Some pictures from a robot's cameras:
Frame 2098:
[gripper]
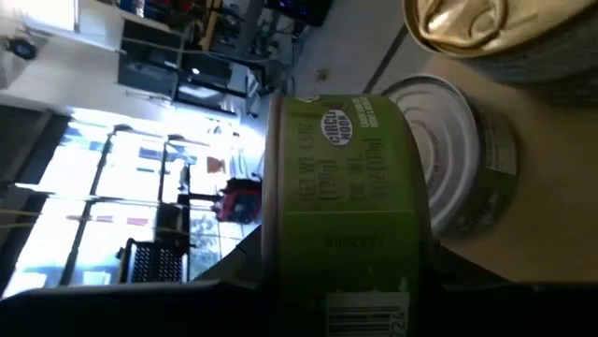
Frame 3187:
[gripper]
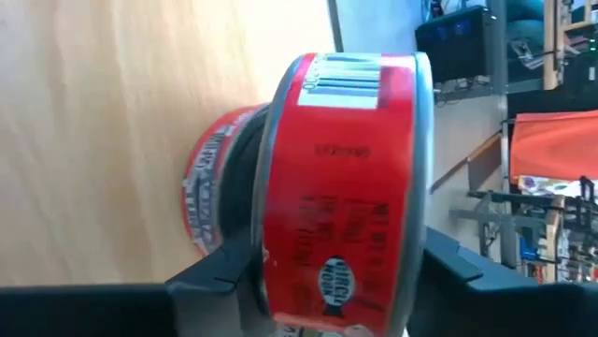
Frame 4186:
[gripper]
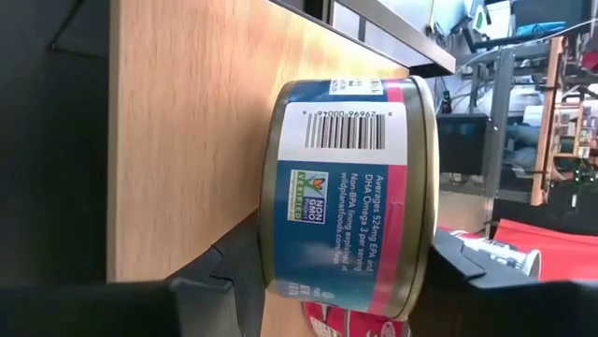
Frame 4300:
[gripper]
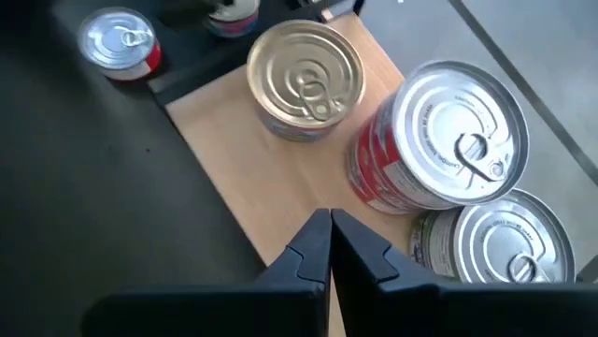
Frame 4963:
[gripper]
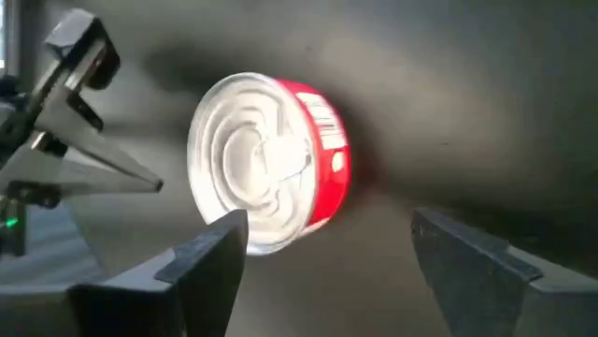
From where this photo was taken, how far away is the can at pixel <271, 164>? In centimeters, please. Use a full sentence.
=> From the look of it, the can at pixel <271, 164> is 14 centimetres from the camera.
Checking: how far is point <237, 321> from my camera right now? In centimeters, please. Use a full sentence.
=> In camera coordinates, point <237, 321> has a depth of 24 centimetres.
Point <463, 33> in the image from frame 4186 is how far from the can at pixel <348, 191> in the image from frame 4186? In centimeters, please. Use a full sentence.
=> The estimated distance from point <463, 33> in the image from frame 4186 to the can at pixel <348, 191> in the image from frame 4186 is 349 centimetres.
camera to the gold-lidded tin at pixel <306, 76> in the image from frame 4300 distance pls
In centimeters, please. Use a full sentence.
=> The camera is separated from the gold-lidded tin at pixel <306, 76> in the image from frame 4300 by 22 centimetres.
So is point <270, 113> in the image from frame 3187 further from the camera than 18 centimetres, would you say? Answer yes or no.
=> no
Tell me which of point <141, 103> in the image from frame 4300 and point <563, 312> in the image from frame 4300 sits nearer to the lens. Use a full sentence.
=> Of point <141, 103> in the image from frame 4300 and point <563, 312> in the image from frame 4300, nearest the camera position is point <563, 312> in the image from frame 4300.
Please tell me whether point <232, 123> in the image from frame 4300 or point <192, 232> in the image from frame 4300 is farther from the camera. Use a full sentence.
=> Between point <232, 123> in the image from frame 4300 and point <192, 232> in the image from frame 4300, the greater distance from the camera belongs to point <192, 232> in the image from frame 4300.
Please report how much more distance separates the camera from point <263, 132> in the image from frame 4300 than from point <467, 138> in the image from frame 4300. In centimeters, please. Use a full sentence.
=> Taking point <467, 138> in the image from frame 4300 as the reference, point <263, 132> in the image from frame 4300 is farther away by 8 centimetres.
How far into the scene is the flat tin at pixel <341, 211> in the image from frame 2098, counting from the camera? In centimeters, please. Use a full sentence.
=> The estimated depth of the flat tin at pixel <341, 211> in the image from frame 2098 from the camera is 7 centimetres.
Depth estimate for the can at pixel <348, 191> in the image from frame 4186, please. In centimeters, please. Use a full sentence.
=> Looking through the camera, the can at pixel <348, 191> in the image from frame 4186 is about 8 centimetres away.
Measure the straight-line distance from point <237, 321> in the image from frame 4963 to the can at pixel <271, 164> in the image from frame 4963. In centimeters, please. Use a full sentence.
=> The actual distance between point <237, 321> in the image from frame 4963 and the can at pixel <271, 164> in the image from frame 4963 is close to 16 centimetres.
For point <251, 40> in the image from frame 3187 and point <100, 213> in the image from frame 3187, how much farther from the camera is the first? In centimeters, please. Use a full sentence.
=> The difference in camera distance, point <251, 40> in the image from frame 3187 minus point <100, 213> in the image from frame 3187, is 5 centimetres.
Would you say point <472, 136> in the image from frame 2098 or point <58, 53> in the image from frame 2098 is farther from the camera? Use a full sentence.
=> Depth comparison of point <472, 136> in the image from frame 2098 and point <58, 53> in the image from frame 2098: the farther is point <58, 53> in the image from frame 2098.
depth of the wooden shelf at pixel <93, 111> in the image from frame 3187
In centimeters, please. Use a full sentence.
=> The wooden shelf at pixel <93, 111> in the image from frame 3187 appears at a camera distance of 11 centimetres.
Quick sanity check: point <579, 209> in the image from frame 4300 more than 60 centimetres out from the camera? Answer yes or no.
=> yes
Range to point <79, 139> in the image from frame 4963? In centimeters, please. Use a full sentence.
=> Looking through the camera, point <79, 139> in the image from frame 4963 is about 19 centimetres away.
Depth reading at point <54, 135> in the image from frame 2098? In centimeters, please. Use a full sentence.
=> The estimated depth of point <54, 135> in the image from frame 2098 from the camera is 378 centimetres.
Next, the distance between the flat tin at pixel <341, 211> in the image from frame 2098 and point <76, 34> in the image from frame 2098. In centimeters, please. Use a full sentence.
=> The 3D distance between the flat tin at pixel <341, 211> in the image from frame 2098 and point <76, 34> in the image from frame 2098 comes to 439 centimetres.
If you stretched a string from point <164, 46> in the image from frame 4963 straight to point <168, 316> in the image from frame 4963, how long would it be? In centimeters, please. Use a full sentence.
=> The distance separating point <164, 46> in the image from frame 4963 and point <168, 316> in the image from frame 4963 is roughly 26 centimetres.
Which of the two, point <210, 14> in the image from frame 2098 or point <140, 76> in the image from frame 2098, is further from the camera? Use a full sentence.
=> Looking at point <210, 14> in the image from frame 2098 and point <140, 76> in the image from frame 2098, the one further back is point <140, 76> in the image from frame 2098.
